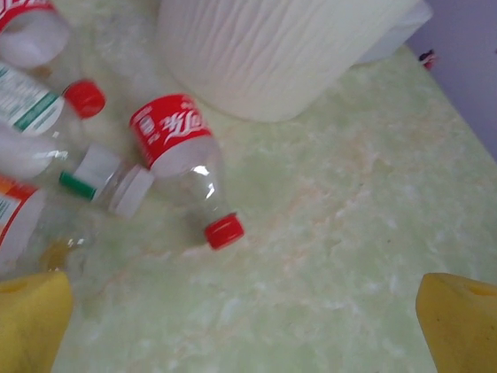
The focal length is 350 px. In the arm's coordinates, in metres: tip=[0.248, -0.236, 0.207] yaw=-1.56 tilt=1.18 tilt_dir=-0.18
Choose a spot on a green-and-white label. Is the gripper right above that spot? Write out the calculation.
Green-and-white label: at (7, 94)
Going straight down, the gripper lands at: (128, 351)
Offset right in the image: about -0.120 m
Offset up in the image: about 0.139 m
Image right, in the arm's axes = (cos(yaw), sin(yaw)) = (cos(-1.56), sin(-1.56)) = (0.011, -1.000)
Image up, in the arm's axes = (-sin(yaw), cos(yaw)) = (1.000, 0.011)
Move = offset right * image right + offset up * image up = -0.120 * (0.011, -1.000) + 0.139 * (1.000, 0.011) = (0.138, 0.122) m
Goal = tip + move = (0.248, -0.236) + (0.138, 0.122) = (0.386, -0.114) m
Length of the move = sqrt(0.138^2 + 0.122^2) = 0.184 m
Lined up (within 0.02 m)? 0.184 >= 0.02, so no
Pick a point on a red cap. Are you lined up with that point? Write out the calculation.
Red cap: at (226, 230)
Going straight down, the gripper lands at: (128, 351)
Offset right in the image: about 0.051 m
Offset up in the image: about 0.081 m
Image right, in the arm's axes = (cos(yaw), sin(yaw)) = (cos(-1.56), sin(-1.56)) = (0.011, -1.000)
Image up, in the arm's axes = (-sin(yaw), cos(yaw)) = (1.000, 0.011)
Move = offset right * image right + offset up * image up = 0.051 * (0.011, -1.000) + 0.081 * (1.000, 0.011) = (0.082, -0.050) m
Goal = tip + move = (0.248, -0.236) + (0.082, -0.050) = (0.330, -0.286) m
Length of the move = sqrt(0.082^2 + (-0.050)^2) = 0.096 m
Lined up (within 0.02 m)? 0.096 >= 0.02, so no
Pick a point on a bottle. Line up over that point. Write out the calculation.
Bottle: at (27, 32)
Going straight down, the gripper lands at: (128, 351)
Offset right in the image: about -0.132 m
Offset up in the image: about 0.213 m
Image right, in the arm's axes = (cos(yaw), sin(yaw)) = (cos(-1.56), sin(-1.56)) = (0.011, -1.000)
Image up, in the arm's axes = (-sin(yaw), cos(yaw)) = (1.000, 0.011)
Move = offset right * image right + offset up * image up = -0.132 * (0.011, -1.000) + 0.213 * (1.000, 0.011) = (0.212, 0.134) m
Goal = tip + move = (0.248, -0.236) + (0.212, 0.134) = (0.460, -0.102) m
Length of the move = sqrt(0.212^2 + 0.134^2) = 0.251 m
Lined up to begin with (within 0.02 m)? 0.251 >= 0.02, so no
